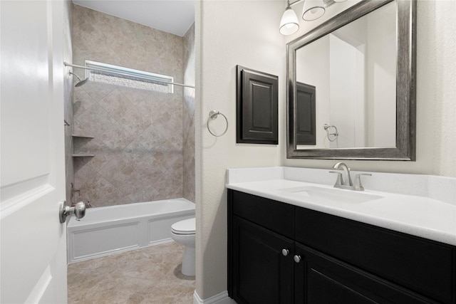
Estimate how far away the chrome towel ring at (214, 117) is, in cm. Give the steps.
Edge pixels: (217, 110), (217, 137)
Real size ≈ 18.3 cm
Size in the image = 137 - 110 = 27 px
Focal length ≈ 210 px
Depth = focal length × real size / size in the image = 210 × 18.3 / 27 = 142.3 cm
